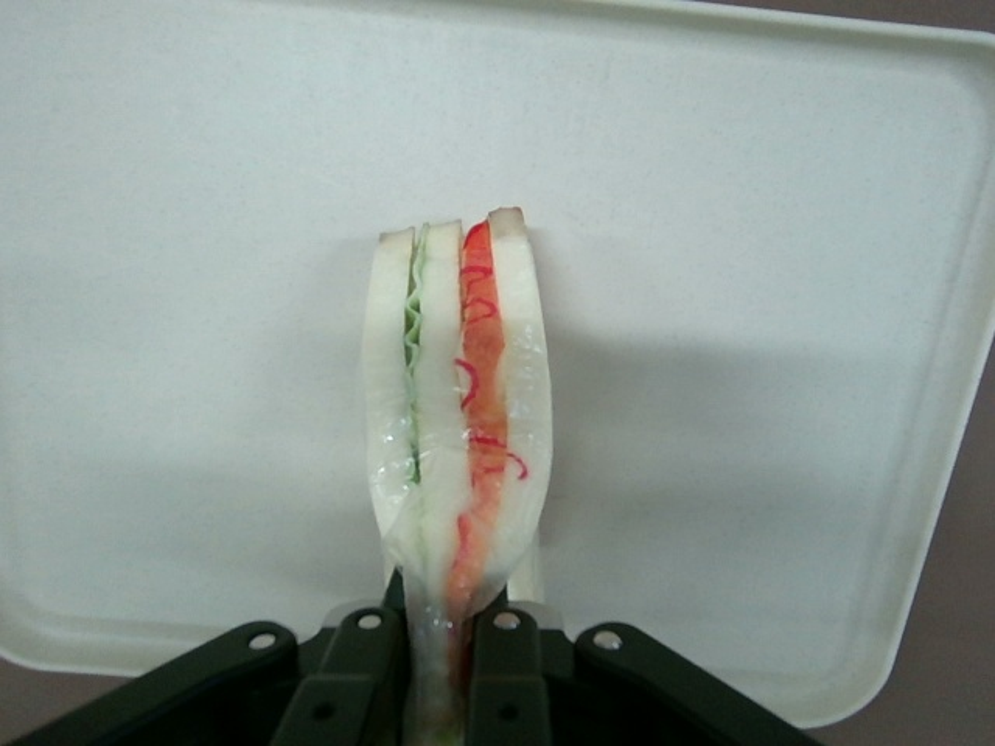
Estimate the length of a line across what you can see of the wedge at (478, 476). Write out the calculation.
Actual size ≈ 4.1 cm
Edges: (369, 482), (551, 473)
Size in the image = √((551 - 369)² + (482 - 473)²) = 182 px
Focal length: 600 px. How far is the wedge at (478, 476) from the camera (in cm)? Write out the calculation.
Distance = focal length · actual size / size in the image = 600 · 4.1 / 182 = 13.5 cm
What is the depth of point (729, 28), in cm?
19.4
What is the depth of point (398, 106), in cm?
20.1
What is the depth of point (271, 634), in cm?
11.1
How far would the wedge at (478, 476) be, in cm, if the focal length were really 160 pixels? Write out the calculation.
Distance = focal length · actual size / size in the image = 160 · 4.1 / 182 = 3.6 cm
